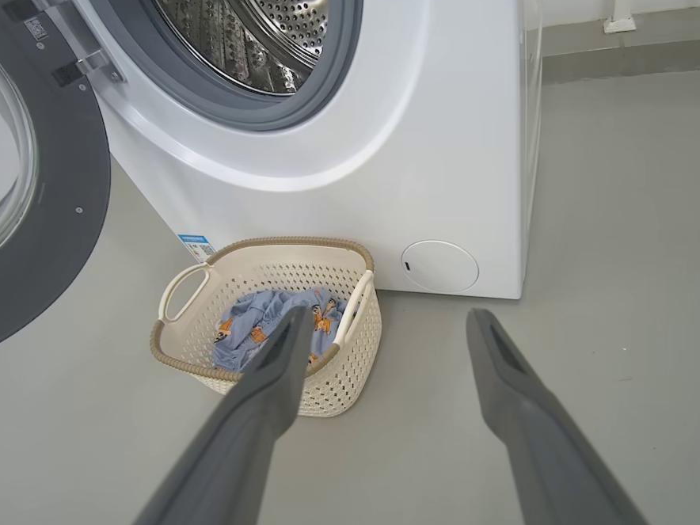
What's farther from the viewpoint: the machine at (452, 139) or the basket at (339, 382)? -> The basket
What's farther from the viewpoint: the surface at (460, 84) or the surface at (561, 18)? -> The surface at (561, 18)
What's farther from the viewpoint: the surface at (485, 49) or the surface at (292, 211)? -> The surface at (292, 211)
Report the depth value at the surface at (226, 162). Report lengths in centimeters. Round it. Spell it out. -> Fifty-five centimetres
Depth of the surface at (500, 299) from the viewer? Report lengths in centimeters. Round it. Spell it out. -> Fifty-five centimetres
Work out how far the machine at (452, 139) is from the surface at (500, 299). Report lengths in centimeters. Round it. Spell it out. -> Twenty-six centimetres
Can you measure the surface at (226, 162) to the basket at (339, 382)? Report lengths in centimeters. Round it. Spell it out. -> Thirty-three centimetres
